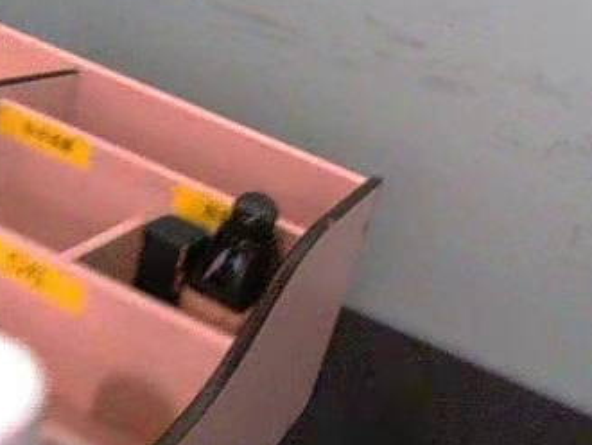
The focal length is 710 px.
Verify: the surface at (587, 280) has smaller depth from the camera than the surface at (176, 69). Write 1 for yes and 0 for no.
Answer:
1
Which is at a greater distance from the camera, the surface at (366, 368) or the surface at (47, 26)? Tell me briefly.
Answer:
Farther: the surface at (47, 26)
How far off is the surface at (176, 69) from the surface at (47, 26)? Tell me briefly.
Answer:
Around 105mm, point to point.
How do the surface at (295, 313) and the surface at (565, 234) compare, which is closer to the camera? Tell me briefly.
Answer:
The nearer one is the surface at (295, 313).
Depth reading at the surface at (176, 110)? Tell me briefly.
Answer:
Approximately 355mm.
